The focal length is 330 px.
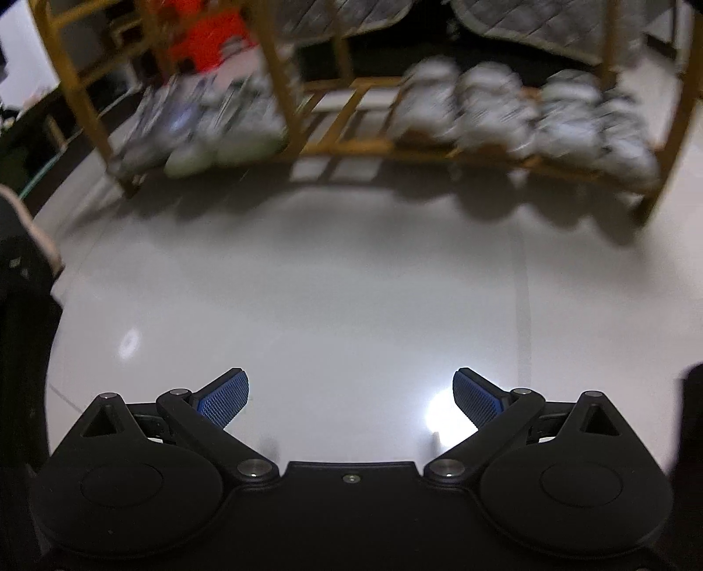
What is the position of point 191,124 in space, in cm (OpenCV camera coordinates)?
(-21.5, -23.1, 36.3)

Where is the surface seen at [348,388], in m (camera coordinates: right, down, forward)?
(-0.001, 0.067, 0.228)

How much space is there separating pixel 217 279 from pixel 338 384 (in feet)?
0.564

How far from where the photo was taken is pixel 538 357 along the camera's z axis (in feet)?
0.699

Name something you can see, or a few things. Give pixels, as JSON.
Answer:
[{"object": "dark sleeve", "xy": [22, 333]}]

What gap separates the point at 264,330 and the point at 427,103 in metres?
0.258

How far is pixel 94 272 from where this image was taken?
378 mm

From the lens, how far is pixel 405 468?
5.7 centimetres

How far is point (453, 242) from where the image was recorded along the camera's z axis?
0.287 meters

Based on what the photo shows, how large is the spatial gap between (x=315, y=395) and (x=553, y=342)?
18.6cm

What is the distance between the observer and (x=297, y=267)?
30.3cm

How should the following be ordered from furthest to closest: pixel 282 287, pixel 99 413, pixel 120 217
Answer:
pixel 120 217 > pixel 282 287 > pixel 99 413

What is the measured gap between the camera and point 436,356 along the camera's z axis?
23.0 centimetres

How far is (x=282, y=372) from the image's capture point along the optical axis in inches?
9.62

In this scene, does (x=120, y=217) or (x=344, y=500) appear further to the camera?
(x=120, y=217)

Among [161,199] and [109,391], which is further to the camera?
[161,199]

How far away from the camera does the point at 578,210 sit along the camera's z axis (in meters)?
0.286

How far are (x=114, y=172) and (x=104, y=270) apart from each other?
6.24 inches
